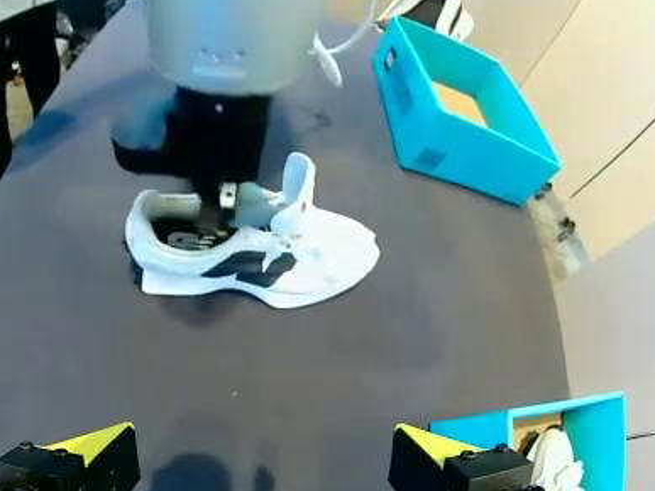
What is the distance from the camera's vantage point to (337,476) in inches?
13.14

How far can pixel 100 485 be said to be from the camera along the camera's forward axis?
0.207 feet

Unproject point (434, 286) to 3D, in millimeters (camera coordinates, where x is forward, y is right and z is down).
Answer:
(500, 156, 56)

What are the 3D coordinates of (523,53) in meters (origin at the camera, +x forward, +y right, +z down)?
(1.913, 1.384, -1.347)

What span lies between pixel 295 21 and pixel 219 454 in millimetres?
374

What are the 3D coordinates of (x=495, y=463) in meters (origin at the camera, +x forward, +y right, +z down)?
(0.068, 0.043, 0.049)

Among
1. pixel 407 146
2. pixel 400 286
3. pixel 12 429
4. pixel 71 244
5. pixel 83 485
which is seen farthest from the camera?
pixel 407 146

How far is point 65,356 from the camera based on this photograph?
0.30 m

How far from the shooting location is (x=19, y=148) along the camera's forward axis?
405mm

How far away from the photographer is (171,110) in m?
0.20

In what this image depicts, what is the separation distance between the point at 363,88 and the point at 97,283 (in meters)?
0.62

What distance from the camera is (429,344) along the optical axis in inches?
17.78

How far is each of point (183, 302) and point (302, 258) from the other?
144 millimetres

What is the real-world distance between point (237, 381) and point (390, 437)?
0.19 metres

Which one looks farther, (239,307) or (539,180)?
(539,180)

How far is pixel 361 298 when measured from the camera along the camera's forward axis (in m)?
0.45

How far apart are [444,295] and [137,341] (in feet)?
1.35

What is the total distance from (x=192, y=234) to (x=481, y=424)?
1.236 ft

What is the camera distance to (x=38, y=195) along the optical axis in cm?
37.9

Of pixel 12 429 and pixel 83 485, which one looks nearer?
pixel 83 485

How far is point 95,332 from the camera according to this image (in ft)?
1.07

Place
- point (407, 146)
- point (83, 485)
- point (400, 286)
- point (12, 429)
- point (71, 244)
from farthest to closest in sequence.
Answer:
point (407, 146) → point (400, 286) → point (71, 244) → point (12, 429) → point (83, 485)

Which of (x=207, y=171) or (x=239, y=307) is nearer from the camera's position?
(x=207, y=171)
